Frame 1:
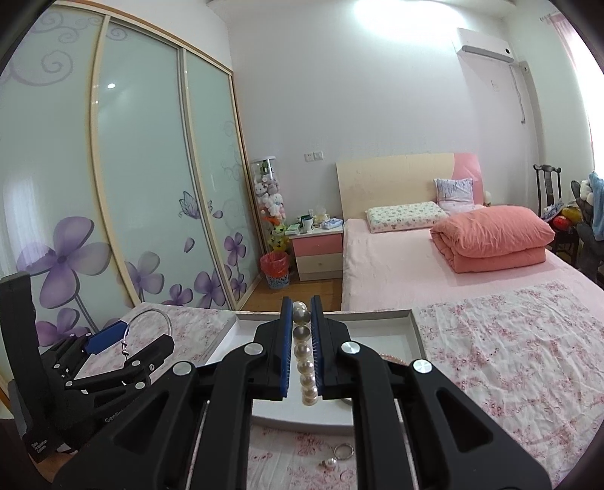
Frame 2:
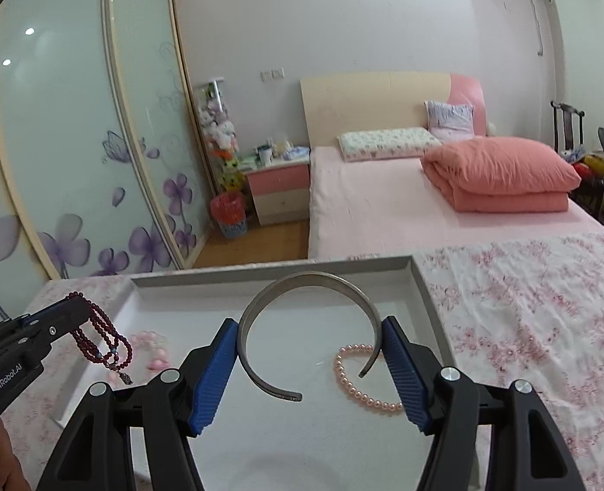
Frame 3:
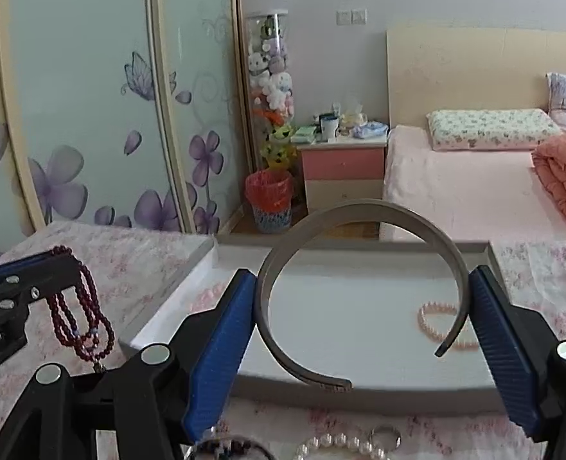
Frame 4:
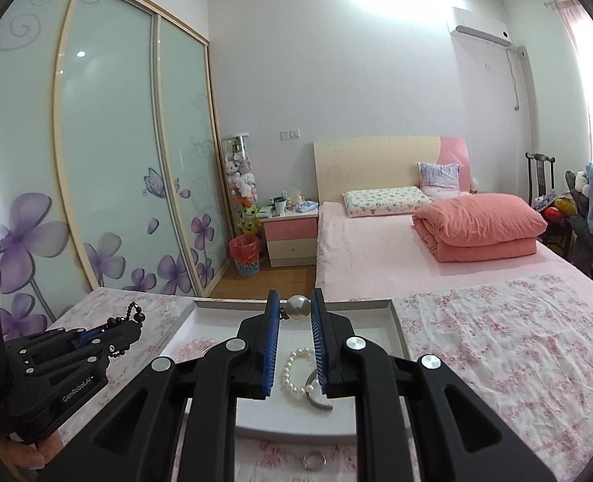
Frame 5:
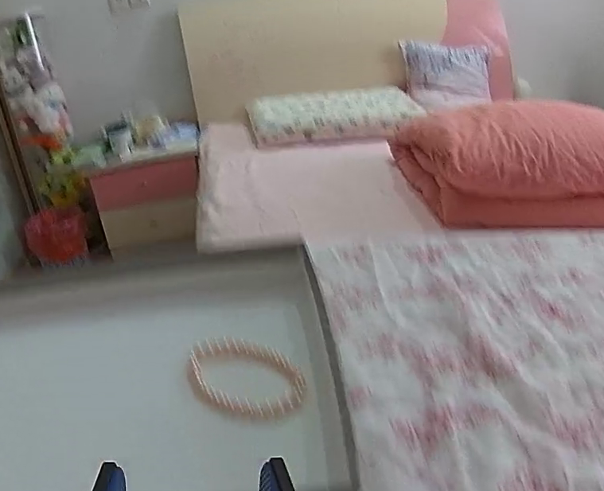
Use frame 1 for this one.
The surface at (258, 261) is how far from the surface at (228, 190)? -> From the surface at (228, 190) to the surface at (258, 261) it is 82 cm.
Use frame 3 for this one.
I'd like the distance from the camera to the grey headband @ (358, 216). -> The grey headband @ (358, 216) appears at a camera distance of 13 cm.
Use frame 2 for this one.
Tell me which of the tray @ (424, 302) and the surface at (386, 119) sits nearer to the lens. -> Out of the tray @ (424, 302) and the surface at (386, 119), closest to the camera is the tray @ (424, 302).
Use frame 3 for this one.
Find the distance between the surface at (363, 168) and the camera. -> The estimated depth of the surface at (363, 168) from the camera is 199 cm.
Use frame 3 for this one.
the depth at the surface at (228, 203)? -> The scene depth at the surface at (228, 203) is 223 cm.
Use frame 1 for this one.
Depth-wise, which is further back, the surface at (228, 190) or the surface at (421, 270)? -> Comparing the surface at (421, 270) and the surface at (228, 190), the more distant object is the surface at (228, 190).
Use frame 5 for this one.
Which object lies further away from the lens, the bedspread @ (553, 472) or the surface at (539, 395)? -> Of the bedspread @ (553, 472) and the surface at (539, 395), the camera is farther from the surface at (539, 395).
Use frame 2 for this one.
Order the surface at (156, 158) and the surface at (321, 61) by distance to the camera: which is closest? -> Checking the surface at (156, 158) against the surface at (321, 61), the one with less depth is the surface at (156, 158).
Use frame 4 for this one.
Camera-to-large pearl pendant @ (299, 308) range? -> The estimated depth of the large pearl pendant @ (299, 308) from the camera is 12 cm.
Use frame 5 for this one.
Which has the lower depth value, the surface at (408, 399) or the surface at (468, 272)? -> Depth-wise, of the surface at (408, 399) and the surface at (468, 272), the nearer is the surface at (408, 399).
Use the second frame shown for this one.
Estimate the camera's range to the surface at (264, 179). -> The distance from the camera to the surface at (264, 179) is 182 cm.
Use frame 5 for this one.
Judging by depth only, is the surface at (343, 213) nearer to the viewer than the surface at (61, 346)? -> no
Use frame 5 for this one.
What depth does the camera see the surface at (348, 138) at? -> The distance from the camera to the surface at (348, 138) is 175 cm.
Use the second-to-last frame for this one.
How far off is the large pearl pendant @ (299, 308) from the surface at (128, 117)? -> In the real scene, the surface at (128, 117) and the large pearl pendant @ (299, 308) are separated by 148 cm, point to point.
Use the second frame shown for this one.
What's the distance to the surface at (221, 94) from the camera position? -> The surface at (221, 94) lies at roughly 172 cm from the camera.
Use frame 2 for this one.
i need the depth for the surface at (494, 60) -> The camera sees the surface at (494, 60) at a depth of 141 cm.
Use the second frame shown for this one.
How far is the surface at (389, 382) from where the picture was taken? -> Measured from the camera, the surface at (389, 382) is 17 cm away.
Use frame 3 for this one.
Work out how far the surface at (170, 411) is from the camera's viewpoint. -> Along the camera's viewing axis, the surface at (170, 411) is 7 cm out.
